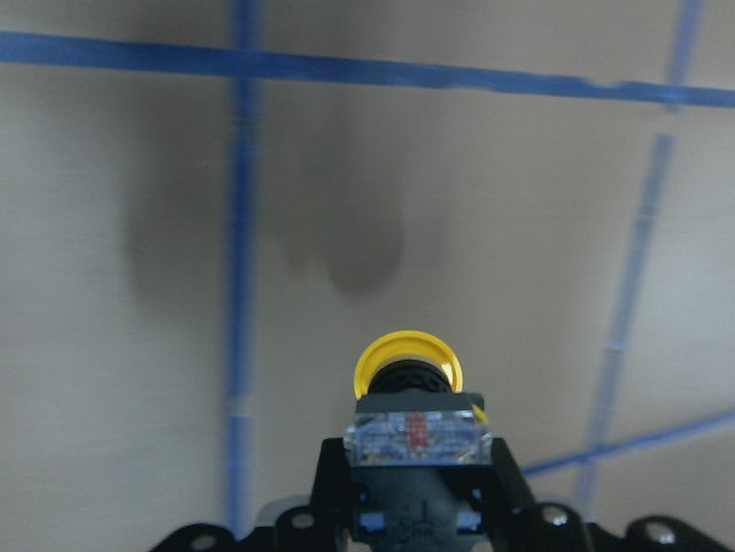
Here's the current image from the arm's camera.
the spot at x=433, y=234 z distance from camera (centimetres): 27.4
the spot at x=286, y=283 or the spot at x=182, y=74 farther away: spot at x=286, y=283
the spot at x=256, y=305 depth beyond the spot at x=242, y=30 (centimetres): 3.6
